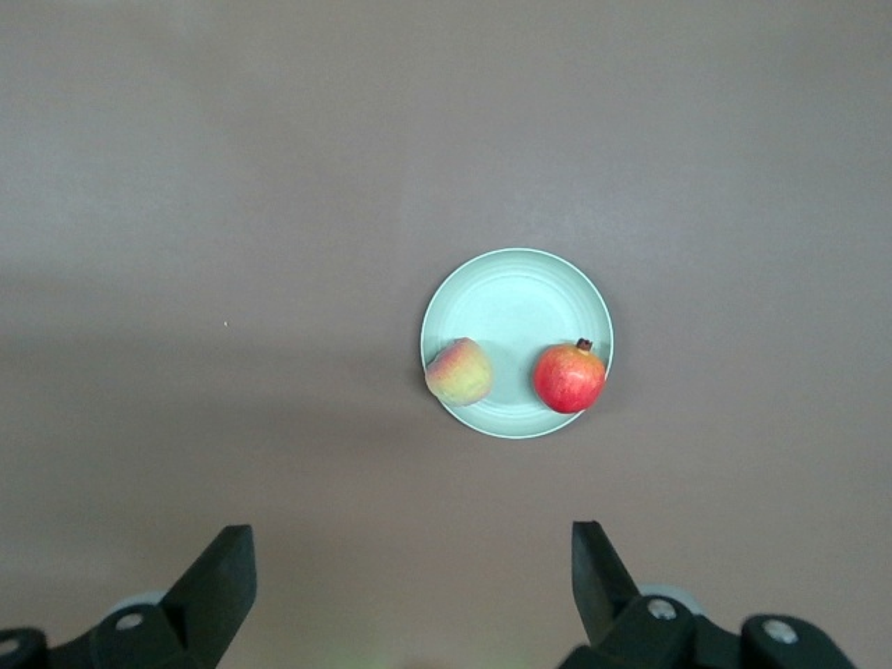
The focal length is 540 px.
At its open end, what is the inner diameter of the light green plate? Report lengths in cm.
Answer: 21
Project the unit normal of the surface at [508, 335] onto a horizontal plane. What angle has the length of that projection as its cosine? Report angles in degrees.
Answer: 89
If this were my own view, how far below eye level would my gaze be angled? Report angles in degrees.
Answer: 83
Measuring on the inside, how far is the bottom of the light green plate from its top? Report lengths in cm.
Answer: 2
